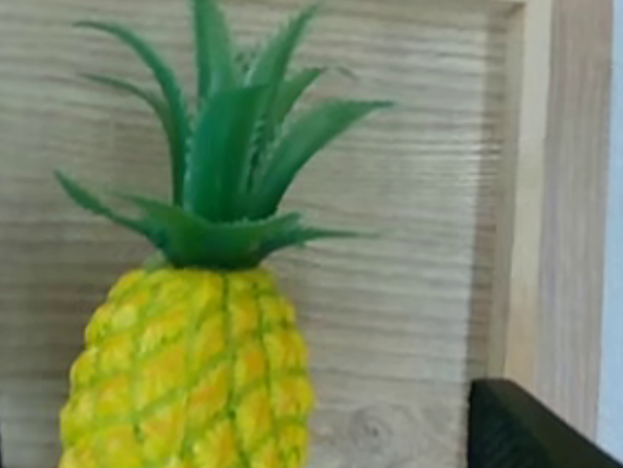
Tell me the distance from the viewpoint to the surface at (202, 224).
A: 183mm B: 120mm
A
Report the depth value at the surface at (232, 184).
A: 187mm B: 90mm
A
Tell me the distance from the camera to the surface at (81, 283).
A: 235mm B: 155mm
A
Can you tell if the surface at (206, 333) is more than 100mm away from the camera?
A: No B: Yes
B
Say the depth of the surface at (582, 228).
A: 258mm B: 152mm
A
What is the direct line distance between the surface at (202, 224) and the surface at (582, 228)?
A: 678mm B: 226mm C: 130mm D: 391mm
C
